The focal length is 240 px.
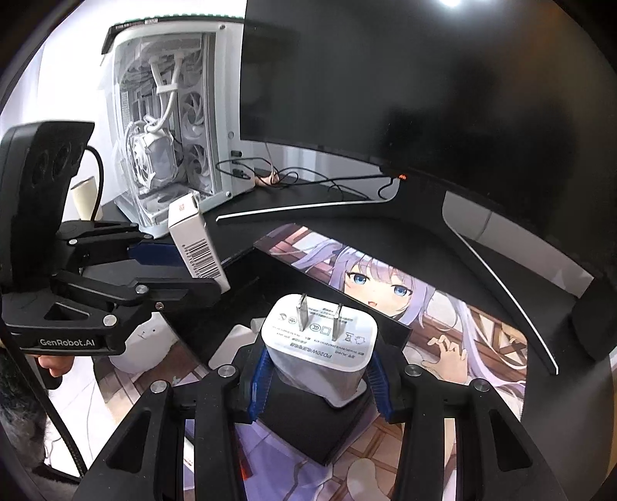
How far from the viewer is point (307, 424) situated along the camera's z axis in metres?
0.169

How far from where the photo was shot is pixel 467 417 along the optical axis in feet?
0.188

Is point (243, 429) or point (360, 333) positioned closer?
point (360, 333)

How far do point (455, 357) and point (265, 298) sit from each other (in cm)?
23.0

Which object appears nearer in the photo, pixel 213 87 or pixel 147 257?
pixel 147 257

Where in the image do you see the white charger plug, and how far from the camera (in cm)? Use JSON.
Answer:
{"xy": [318, 343], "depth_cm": 8.3}

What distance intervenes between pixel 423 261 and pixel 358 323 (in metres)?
0.303

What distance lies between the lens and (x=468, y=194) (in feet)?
0.710

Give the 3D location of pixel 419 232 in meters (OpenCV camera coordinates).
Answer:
(0.190, -0.068, 0.418)

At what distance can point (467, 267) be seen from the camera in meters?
0.344

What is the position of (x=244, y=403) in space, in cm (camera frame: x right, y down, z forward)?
(-2.5, 4.6, 6.7)

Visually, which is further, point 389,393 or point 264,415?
point 264,415

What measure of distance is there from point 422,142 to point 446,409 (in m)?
0.254

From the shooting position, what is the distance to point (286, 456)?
0.477 feet

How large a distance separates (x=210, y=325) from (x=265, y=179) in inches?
16.11

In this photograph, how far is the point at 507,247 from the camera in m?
0.382

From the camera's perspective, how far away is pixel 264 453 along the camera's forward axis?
14.6 centimetres

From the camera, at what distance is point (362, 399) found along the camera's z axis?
185 mm
